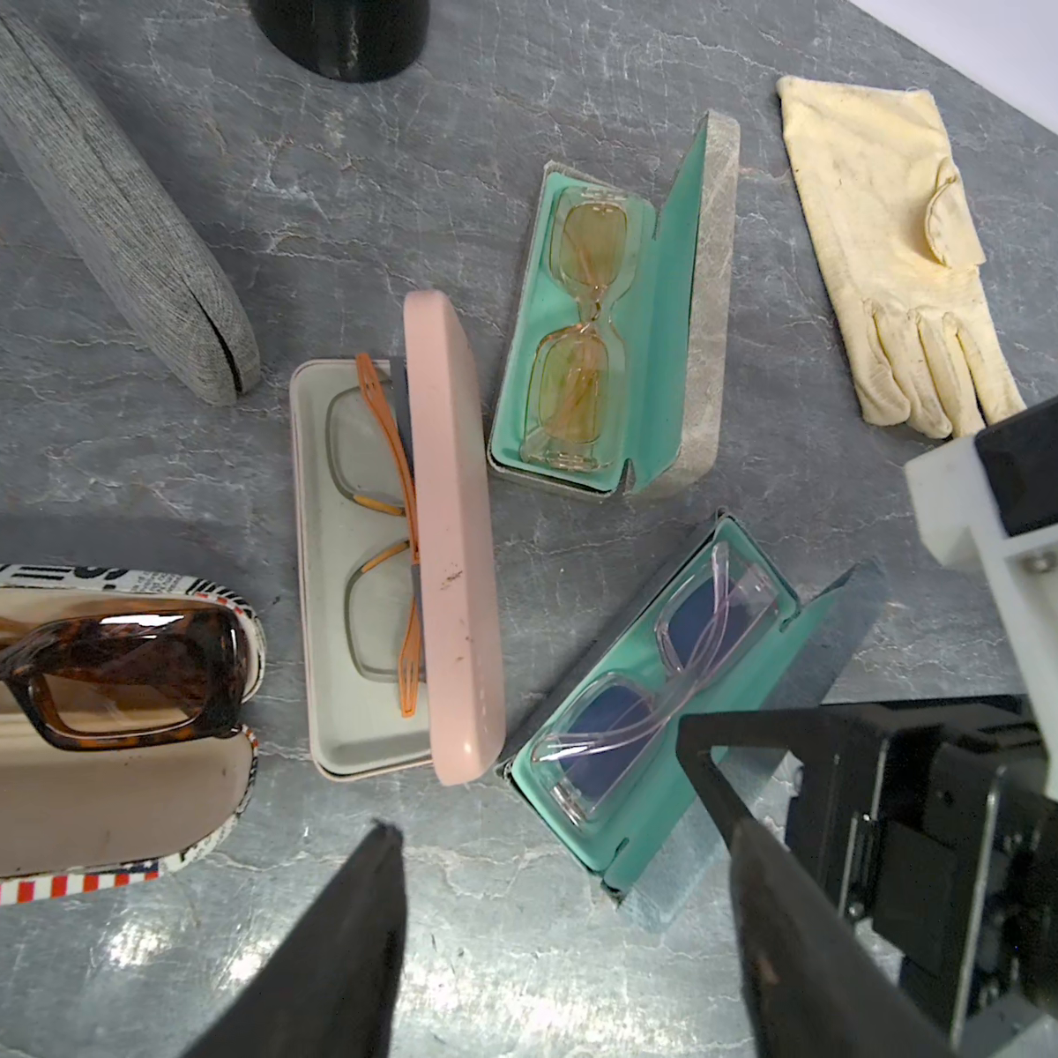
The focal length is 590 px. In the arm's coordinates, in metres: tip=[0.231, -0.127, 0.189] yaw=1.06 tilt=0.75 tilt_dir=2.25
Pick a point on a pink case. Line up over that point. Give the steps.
Pink case: at (446, 531)
Spot straight below the gripper: (450, 762)
Gap right in the image: about -0.004 m
Gap up in the image: about 0.069 m
Image right, in the arm's axes = (cos(yaw), sin(yaw)) = (cos(1.06), sin(1.06)) = (0.489, 0.872)
Image up, in the arm's axes = (-sin(yaw), cos(yaw)) = (-0.872, 0.489)
Move = gap right * image right + gap up * image up = -0.004 * (0.489, 0.872) + 0.069 * (-0.872, 0.489) = (-0.062, 0.030) m
Target = tip + move = (0.231, -0.127) + (-0.062, 0.030) = (0.169, -0.097) m
Length of the move = sqrt((-0.062)^2 + 0.030^2) = 0.069 m
Lined up before the move (within 0.02 m)? 0.069 >= 0.02, so no
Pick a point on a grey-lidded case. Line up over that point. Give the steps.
Grey-lidded case: at (704, 301)
Spot straight below the gripper: (450, 762)
Gap right in the image: about 0.096 m
Gap up in the image: about 0.164 m
Image right, in the arm's axes = (cos(yaw), sin(yaw)) = (cos(1.06), sin(1.06)) = (0.489, 0.872)
Image up, in the arm's axes = (-sin(yaw), cos(yaw)) = (-0.872, 0.489)
Move = gap right * image right + gap up * image up = 0.096 * (0.489, 0.872) + 0.164 * (-0.872, 0.489) = (-0.096, 0.164) m
Target = tip + move = (0.231, -0.127) + (-0.096, 0.164) = (0.135, 0.037) m
Length of the move = sqrt((-0.096)^2 + 0.164^2) = 0.190 m
Lined up before the move (within 0.02 m)? 0.190 >= 0.02, so no
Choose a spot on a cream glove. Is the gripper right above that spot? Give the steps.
Cream glove: at (890, 257)
Spot straight below the gripper: (450, 762)
Gap right in the image: about 0.286 m
Gap up in the image: about 0.270 m
Image right, in the arm's axes = (cos(yaw), sin(yaw)) = (cos(1.06), sin(1.06)) = (0.489, 0.872)
Image up, in the arm's axes = (-sin(yaw), cos(yaw)) = (-0.872, 0.489)
Move = gap right * image right + gap up * image up = 0.286 * (0.489, 0.872) + 0.270 * (-0.872, 0.489) = (-0.096, 0.381) m
Target = tip + move = (0.231, -0.127) + (-0.096, 0.381) = (0.135, 0.254) m
Length of the move = sqrt((-0.096)^2 + 0.381^2) = 0.393 m
Lined up (within 0.02 m)? 0.393 >= 0.02, so no
